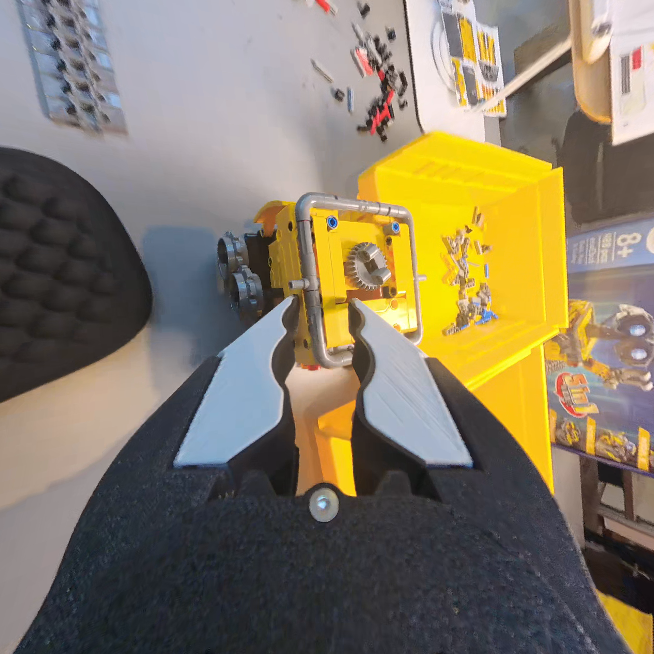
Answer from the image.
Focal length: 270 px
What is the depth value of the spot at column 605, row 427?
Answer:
35.8 centimetres
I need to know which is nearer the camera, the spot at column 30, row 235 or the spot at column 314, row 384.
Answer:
the spot at column 30, row 235
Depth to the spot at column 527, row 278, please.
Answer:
41.2 centimetres
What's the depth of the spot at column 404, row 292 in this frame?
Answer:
18.3 centimetres
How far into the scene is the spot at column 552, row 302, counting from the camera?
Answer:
39.4 centimetres
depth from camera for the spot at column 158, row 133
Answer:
19.9 centimetres
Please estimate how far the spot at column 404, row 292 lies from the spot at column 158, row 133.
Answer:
21.0 centimetres
